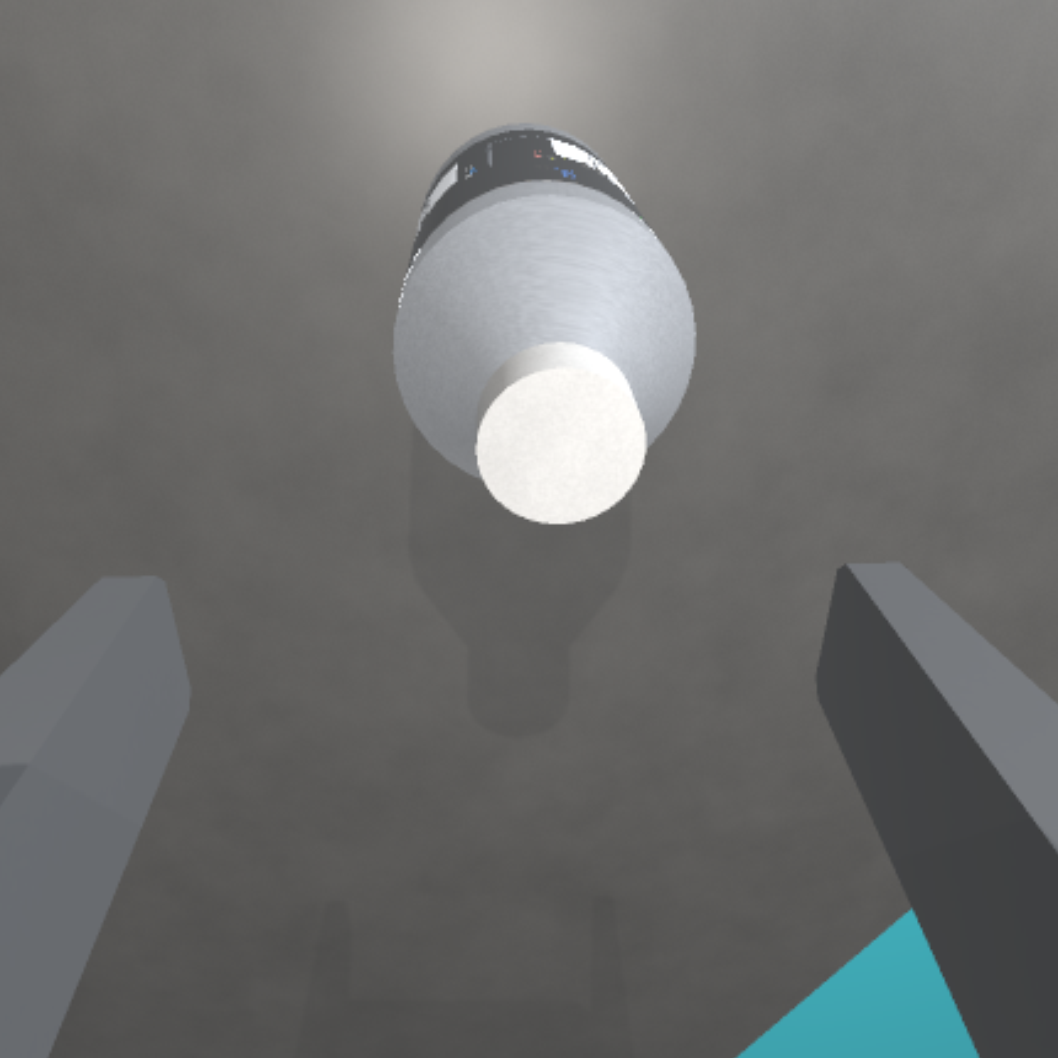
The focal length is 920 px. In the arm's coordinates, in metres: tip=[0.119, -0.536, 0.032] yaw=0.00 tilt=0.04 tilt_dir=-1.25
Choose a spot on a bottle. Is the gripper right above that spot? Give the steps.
Bottle: pixel (540, 303)
Spot straight below the gripper: (490, 320)
Offset right in the image: about 0.010 m
Offset up in the image: about 0.004 m
Image right, in the arm's axes = (cos(yaw), sin(yaw)) = (cos(0.00), sin(0.00)) = (1.000, 0.000)
Image up, in the arm's axes = (-sin(yaw), cos(yaw)) = (0.000, 1.000)
Move = offset right * image right + offset up * image up = 0.010 * (1.000, 0.000) + 0.004 * (0.000, 1.000) = (0.010, 0.004) m
New position = tip + move = (0.119, -0.536) + (0.010, 0.004) = (0.129, -0.532) m
Length of the move = sqrt(0.010^2 + 0.004^2) = 0.011 m
Lined up (within 0.02 m)? 0.011 < 0.02, so yes
